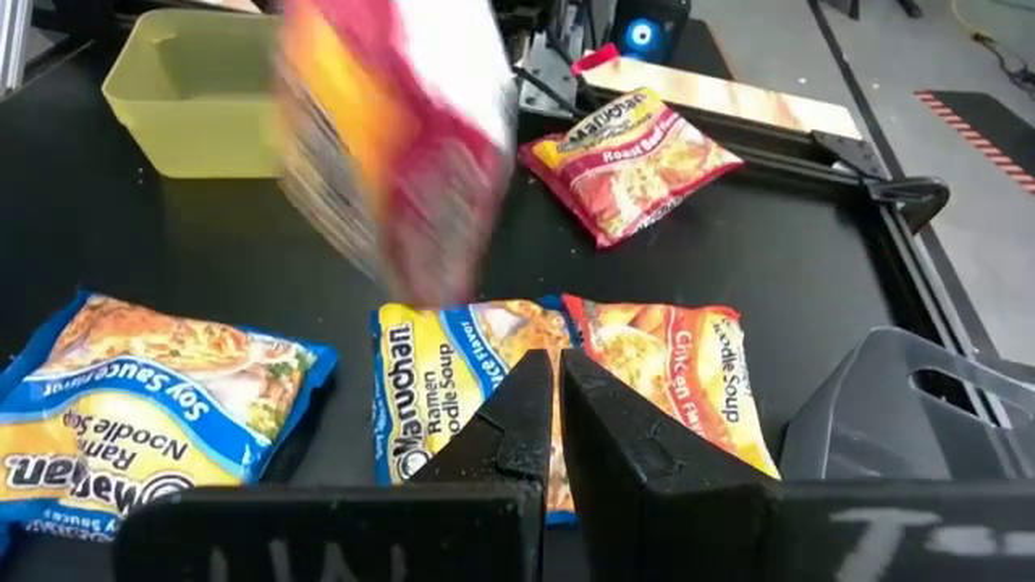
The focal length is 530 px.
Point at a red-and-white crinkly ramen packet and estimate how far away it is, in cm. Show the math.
Location: (634, 159)
Edge pixels: (562, 201), (685, 120)
Size in pixels = √((685 - 562)² + (201 - 120)²) = 147 px
Actual size ≈ 12.3 cm
Depth = focal length × actual size / size in pixels = 530 × 12.3 / 147 = 44.3 cm
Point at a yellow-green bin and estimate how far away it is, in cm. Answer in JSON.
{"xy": [188, 83], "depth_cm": 42.5}
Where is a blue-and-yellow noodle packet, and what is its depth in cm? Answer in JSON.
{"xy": [156, 401], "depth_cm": 23.8}
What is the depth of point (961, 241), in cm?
190.9
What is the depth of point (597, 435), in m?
0.08
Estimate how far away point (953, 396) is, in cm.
34.3
